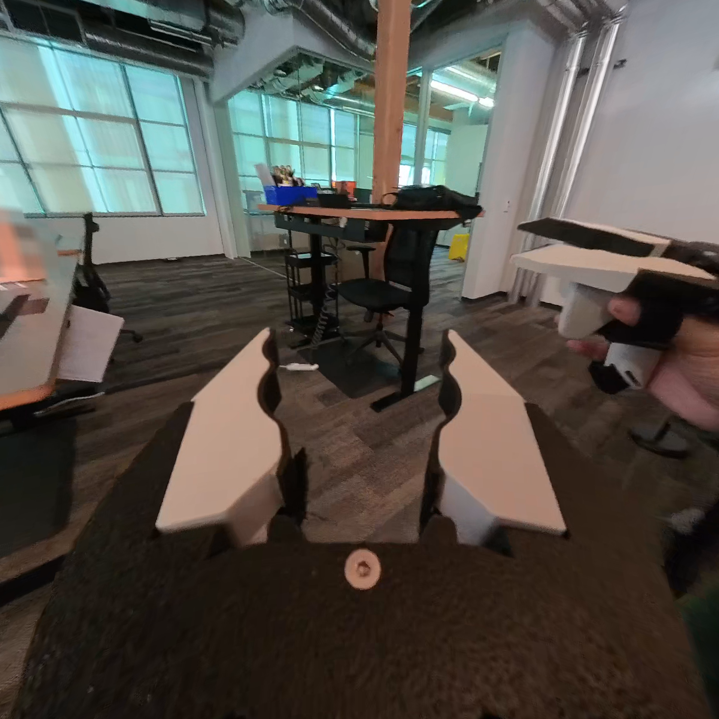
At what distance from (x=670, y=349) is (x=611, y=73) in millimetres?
4088

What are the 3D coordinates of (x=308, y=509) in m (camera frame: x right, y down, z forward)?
(-0.208, 0.607, 1.217)

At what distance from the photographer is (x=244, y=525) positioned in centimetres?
6.4

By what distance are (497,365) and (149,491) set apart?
2.523 metres

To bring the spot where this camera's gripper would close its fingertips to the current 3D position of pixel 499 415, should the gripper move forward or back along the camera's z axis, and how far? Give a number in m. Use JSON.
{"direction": "back", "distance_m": 0.067}

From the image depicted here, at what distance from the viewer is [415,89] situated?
4.016 meters

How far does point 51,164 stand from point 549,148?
6.629 m

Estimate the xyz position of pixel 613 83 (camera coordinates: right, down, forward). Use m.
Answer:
(2.266, -2.463, 2.690)

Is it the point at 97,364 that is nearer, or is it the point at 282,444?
the point at 282,444

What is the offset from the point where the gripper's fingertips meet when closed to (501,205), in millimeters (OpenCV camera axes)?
(1565, -1674, 3162)

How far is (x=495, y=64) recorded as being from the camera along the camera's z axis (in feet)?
12.817

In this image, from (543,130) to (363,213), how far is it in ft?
10.390

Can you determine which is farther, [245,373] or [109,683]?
[245,373]

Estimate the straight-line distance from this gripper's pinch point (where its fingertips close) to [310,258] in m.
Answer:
2.317

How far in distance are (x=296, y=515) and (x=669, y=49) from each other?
4289 mm

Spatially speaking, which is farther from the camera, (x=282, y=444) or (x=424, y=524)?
(x=424, y=524)

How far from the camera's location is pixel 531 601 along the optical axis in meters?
0.046

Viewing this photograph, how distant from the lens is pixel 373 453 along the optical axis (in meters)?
1.495

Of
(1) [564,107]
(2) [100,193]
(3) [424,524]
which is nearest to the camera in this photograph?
(3) [424,524]

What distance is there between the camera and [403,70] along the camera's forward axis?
225.5cm

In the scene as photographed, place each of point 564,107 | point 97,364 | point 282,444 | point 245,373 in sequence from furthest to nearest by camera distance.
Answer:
point 564,107 → point 97,364 → point 245,373 → point 282,444

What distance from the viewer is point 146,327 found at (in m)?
2.835

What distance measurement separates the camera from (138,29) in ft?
13.017

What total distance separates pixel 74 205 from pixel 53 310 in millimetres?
5270

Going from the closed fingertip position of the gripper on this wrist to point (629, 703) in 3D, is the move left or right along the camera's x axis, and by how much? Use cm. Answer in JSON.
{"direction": "right", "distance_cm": 3.4}

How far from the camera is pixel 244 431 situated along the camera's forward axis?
7.9 centimetres

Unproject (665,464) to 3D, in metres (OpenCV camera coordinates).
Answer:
(1.495, 0.511, 1.474)
